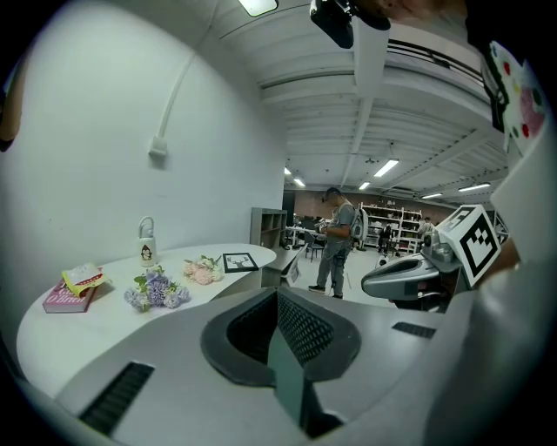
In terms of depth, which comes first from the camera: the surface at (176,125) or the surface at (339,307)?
The surface at (339,307), by the look of it.

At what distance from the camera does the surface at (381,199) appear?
I'd estimate 4.43 metres.

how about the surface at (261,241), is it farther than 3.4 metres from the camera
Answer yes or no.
No

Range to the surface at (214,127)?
About 0.79 metres.

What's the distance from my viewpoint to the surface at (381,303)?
The camera is 1.52 metres from the surface at (381,303).

